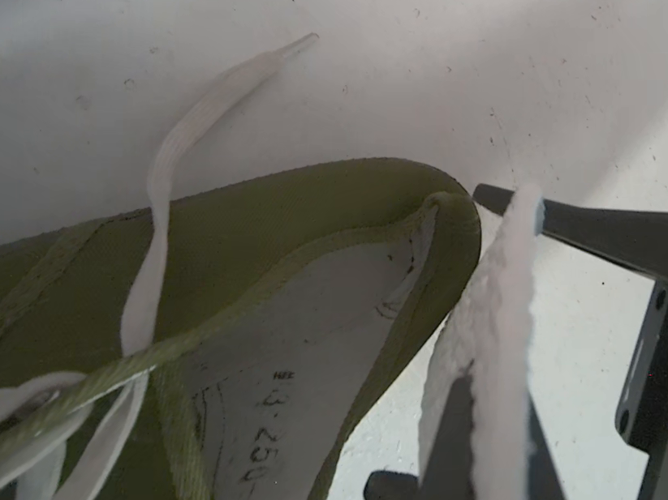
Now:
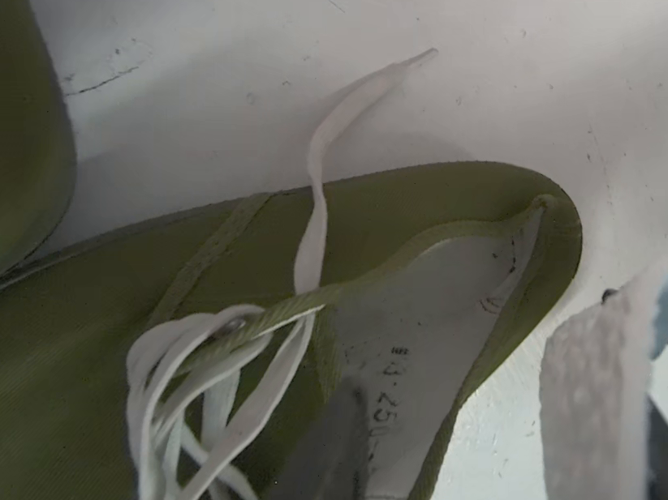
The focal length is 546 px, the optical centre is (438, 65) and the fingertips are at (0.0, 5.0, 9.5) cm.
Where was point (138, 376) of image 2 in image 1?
out of view
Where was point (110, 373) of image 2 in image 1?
out of view
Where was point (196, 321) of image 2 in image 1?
out of view
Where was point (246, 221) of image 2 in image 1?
[67, 259]
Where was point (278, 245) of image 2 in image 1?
[109, 288]
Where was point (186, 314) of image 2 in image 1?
out of view
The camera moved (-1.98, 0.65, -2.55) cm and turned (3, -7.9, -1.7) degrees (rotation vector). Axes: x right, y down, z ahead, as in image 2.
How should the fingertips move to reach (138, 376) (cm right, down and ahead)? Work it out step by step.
Same point in image 1: out of view, so can't triangulate
Estimated depth ≈ 15.3 cm
Right of the camera ≈ -8.5 cm
Down from the camera ≈ 8.2 cm
From the fingertips = (right, down, depth) - fingertips = (-8.5, 8.2, 15.3) - (0.0, 5.0, 9.5) = (-8.5, 3.2, 5.8) cm
Is that point where the fingertips would close? no
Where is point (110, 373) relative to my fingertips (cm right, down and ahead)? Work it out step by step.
Same point in image 1: out of view, so can't triangulate
Estimated depth ≈ 17.5 cm
Right of the camera ≈ -10.6 cm
Down from the camera ≈ 9.3 cm
From the fingertips = (right, down, depth) - fingertips = (-10.6, 9.3, 17.5) - (0.0, 5.0, 9.5) = (-10.6, 4.3, 8.0) cm
Is that point where the fingertips would close? no
